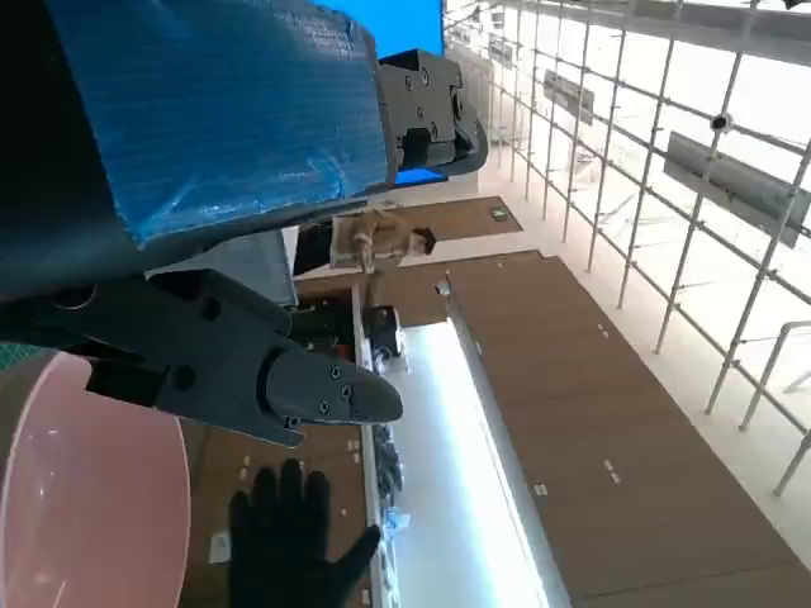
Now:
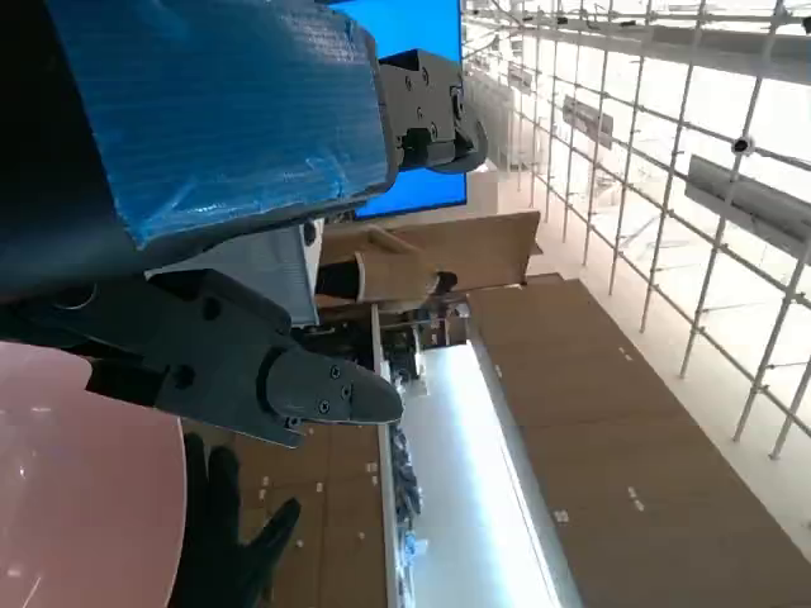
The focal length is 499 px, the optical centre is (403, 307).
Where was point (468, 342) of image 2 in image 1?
[448, 320]
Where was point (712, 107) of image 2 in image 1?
[692, 83]
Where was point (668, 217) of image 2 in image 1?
[647, 194]
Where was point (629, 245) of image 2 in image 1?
[607, 222]
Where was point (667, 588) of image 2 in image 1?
[640, 556]
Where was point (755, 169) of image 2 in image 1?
[733, 146]
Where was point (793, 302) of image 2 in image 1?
[766, 278]
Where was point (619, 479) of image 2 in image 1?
[596, 453]
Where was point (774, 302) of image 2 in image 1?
[748, 278]
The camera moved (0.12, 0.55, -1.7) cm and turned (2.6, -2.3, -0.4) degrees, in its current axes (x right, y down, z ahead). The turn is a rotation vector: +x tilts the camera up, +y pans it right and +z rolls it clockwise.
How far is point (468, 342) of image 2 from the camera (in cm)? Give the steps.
Same point in image 1: (448, 320)
Lens distortion: small
Without the rotation = (448, 320) rotated by (-2.6, 2.3, 0.4) degrees = (468, 343)
Shift in y = 343 − 342 = 1 px, too small to triangulate
Depth ≈ 328.0 cm
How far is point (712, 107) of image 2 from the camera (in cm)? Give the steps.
Same point in image 1: (692, 83)
Lens distortion: small
Without the rotation = (692, 83) rotated by (-2.6, 2.3, 0.4) degrees = (715, 107)
Shift in x = 715 − 712 = 3 px, too small to triangulate
Depth ≈ 296.9 cm
